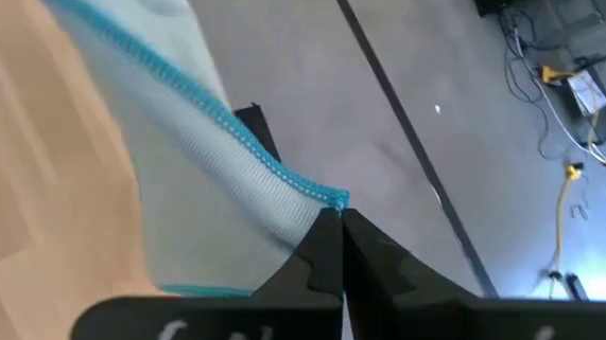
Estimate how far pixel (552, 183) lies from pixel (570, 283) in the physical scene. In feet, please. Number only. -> 2.0
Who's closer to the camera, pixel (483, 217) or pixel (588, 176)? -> pixel (483, 217)
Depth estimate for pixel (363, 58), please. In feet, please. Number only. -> 5.7
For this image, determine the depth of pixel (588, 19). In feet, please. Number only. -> 7.4
